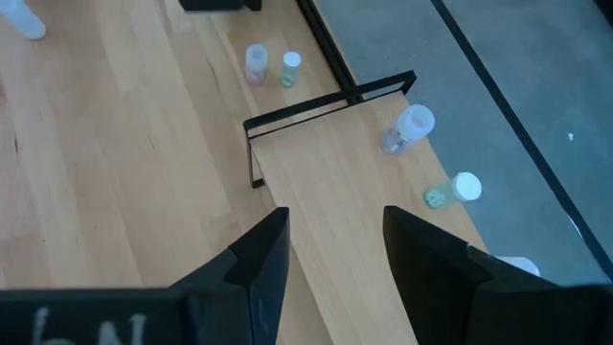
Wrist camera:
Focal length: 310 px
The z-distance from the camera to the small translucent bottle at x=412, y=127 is 30.0 centimetres.
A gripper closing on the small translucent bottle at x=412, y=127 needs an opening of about 3.0 centimetres.
